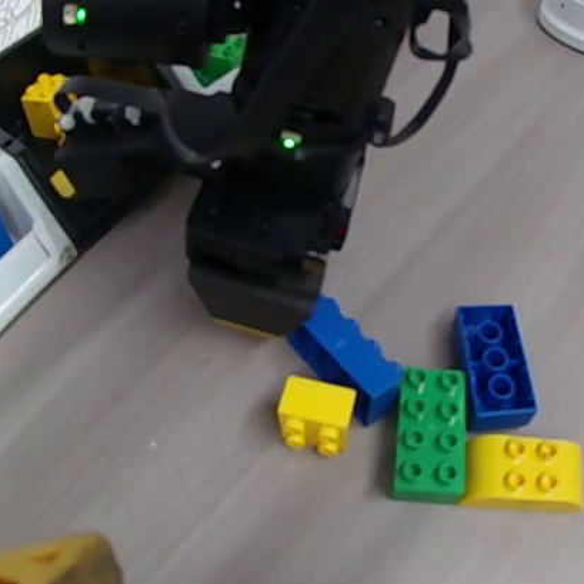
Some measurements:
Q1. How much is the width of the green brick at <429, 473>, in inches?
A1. 1.2 inches.

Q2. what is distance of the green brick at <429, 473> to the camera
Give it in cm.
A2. 26.1 centimetres.

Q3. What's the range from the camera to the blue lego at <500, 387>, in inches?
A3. 11.5 inches.

